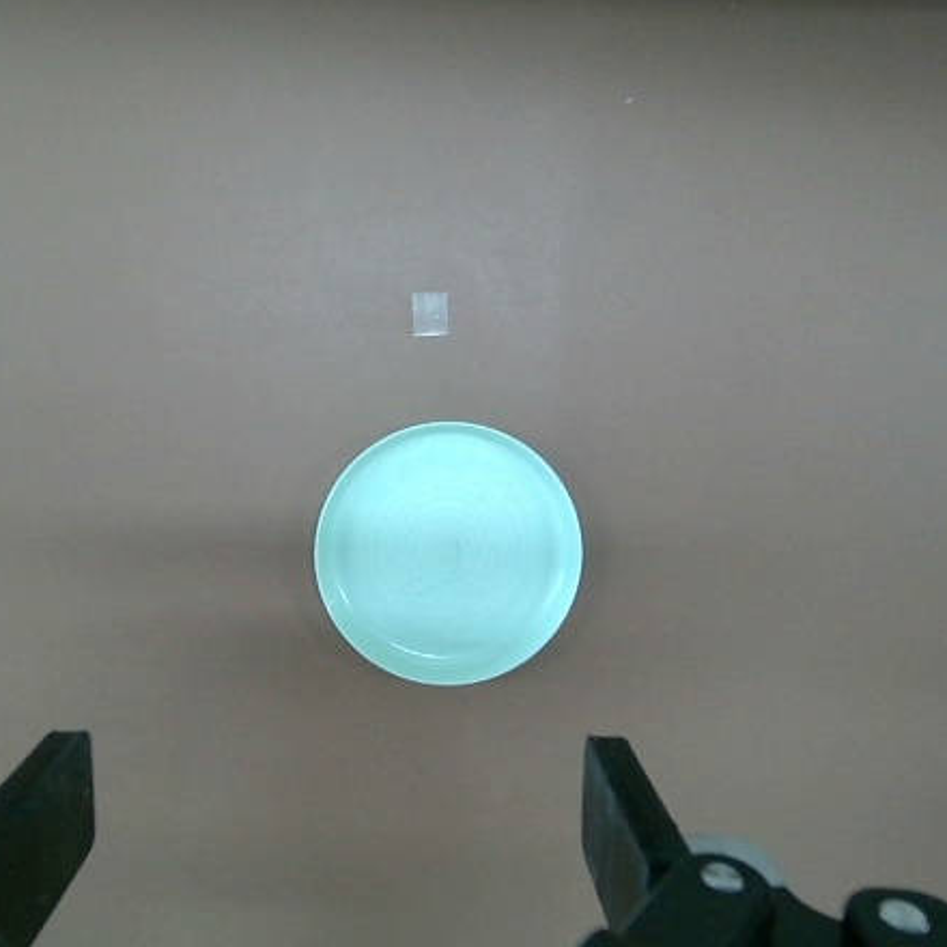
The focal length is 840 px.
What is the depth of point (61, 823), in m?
0.14
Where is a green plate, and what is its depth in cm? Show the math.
Location: (446, 536)
Endpoints: (315, 553), (582, 553)
Apparent span = 582 - 315 = 267 px
Actual span ≈ 18.5 cm
Distance = focal length * actual span / apparent span = 840 * 18.5 / 267 = 58.2 cm
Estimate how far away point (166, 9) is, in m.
0.56
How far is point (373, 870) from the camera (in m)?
0.61
